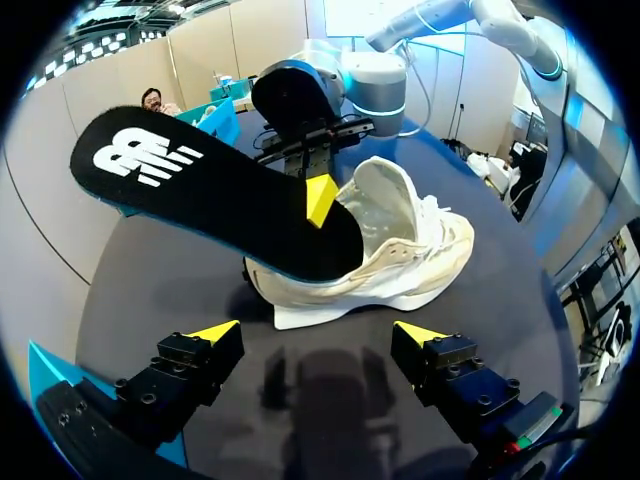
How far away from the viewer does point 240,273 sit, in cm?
roughly 27.4 centimeters
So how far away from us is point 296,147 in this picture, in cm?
roughly 19.6 centimeters
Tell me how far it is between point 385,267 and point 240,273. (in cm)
roughly 19.4 centimeters
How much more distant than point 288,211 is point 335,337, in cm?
roughly 7.7 centimeters
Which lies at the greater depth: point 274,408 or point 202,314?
point 202,314
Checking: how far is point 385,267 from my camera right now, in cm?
roughly 16.8 centimeters
